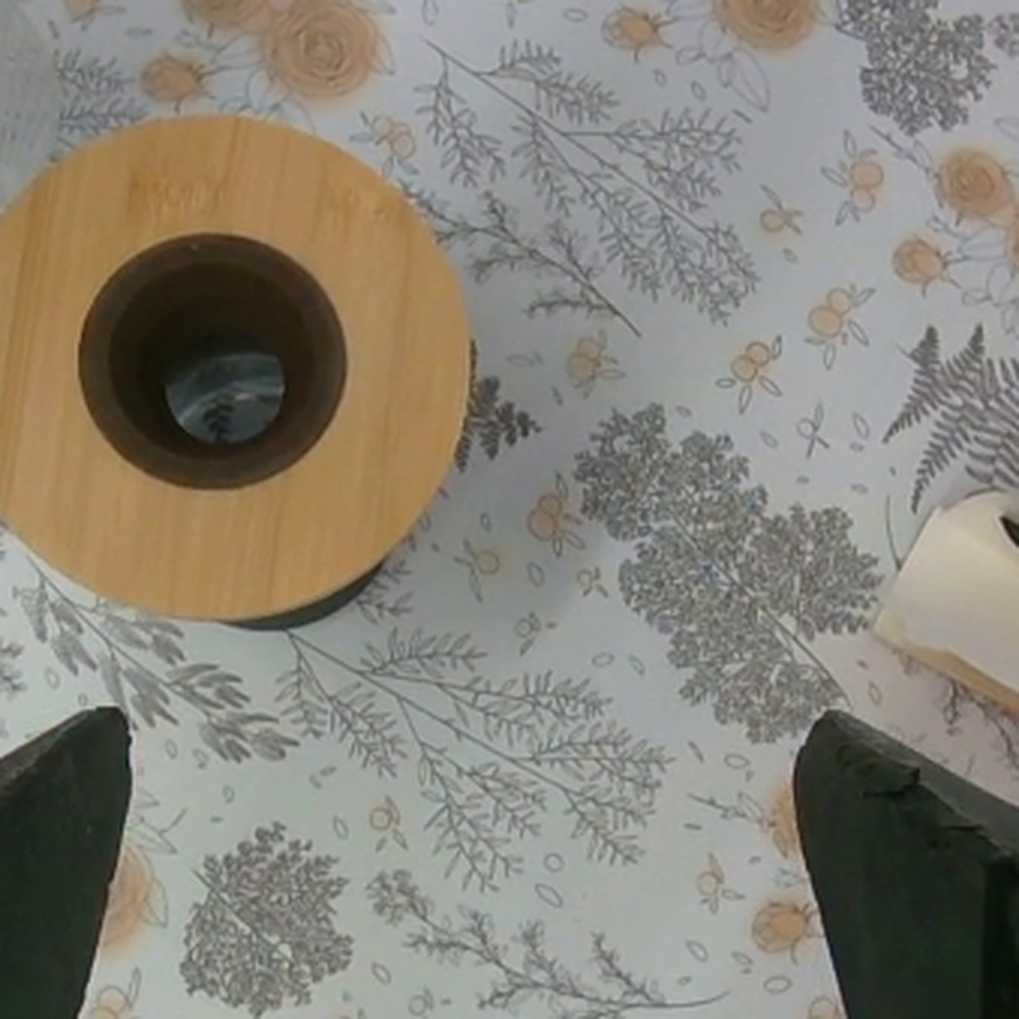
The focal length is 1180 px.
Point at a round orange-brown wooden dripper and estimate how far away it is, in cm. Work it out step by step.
Location: (250, 545)
Endpoints: (129, 605), (287, 132)
Size in the image = sqrt((287 - 129)^2 + (605 - 132)^2) = 499 px
Actual size ≈ 11.8 cm
Distance = focal length * actual size / size in the image = 1180 * 11.8 / 499 = 27.9 cm
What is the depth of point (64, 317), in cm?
27.1
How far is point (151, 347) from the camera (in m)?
0.29
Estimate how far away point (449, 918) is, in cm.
40.6
